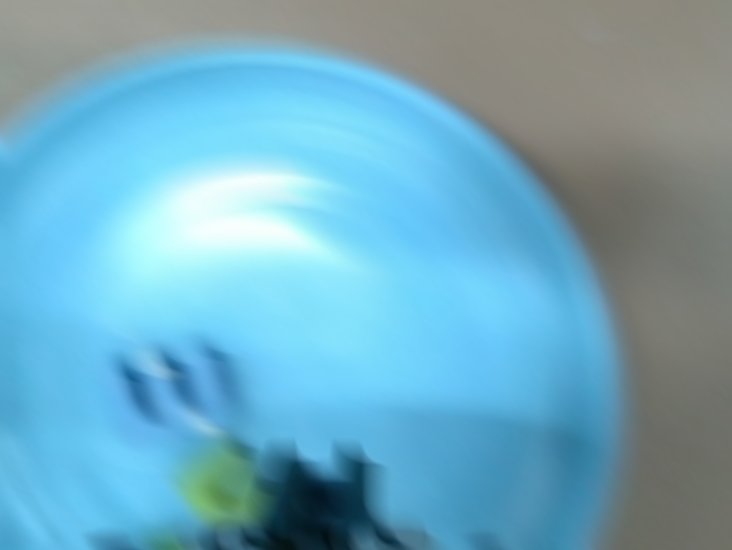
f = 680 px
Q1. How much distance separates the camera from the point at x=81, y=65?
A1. around 20 cm

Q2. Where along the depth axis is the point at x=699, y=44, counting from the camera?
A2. around 19 cm

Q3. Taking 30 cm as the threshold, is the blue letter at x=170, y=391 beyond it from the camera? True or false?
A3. false

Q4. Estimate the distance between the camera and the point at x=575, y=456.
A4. around 19 cm

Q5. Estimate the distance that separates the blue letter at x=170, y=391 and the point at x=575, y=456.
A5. around 12 cm

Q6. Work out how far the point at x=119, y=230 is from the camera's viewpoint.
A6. around 20 cm

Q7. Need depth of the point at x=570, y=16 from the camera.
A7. around 19 cm

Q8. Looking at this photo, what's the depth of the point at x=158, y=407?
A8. around 21 cm

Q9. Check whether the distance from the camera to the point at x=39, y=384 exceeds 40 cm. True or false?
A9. false

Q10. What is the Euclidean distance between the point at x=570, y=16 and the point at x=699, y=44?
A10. around 4 cm

